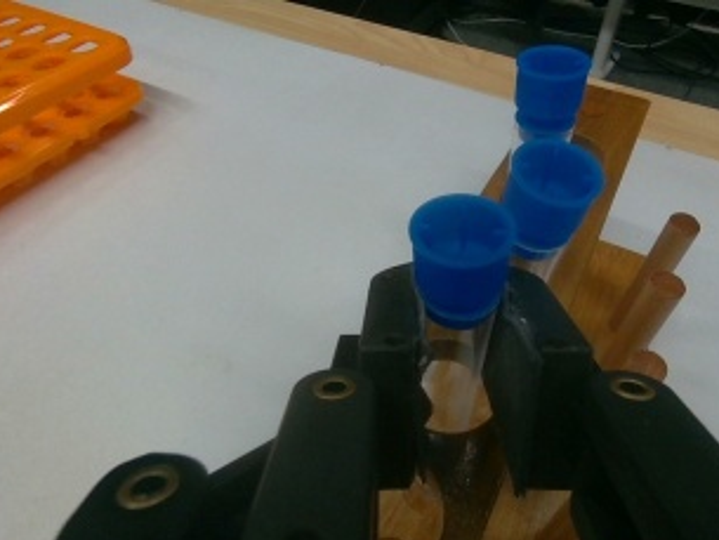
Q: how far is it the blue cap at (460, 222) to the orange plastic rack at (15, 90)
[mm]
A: 280 mm
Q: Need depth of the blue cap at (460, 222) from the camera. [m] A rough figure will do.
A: 0.08 m
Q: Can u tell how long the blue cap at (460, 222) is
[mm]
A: 21 mm
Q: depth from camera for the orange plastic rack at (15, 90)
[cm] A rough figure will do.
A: 25 cm
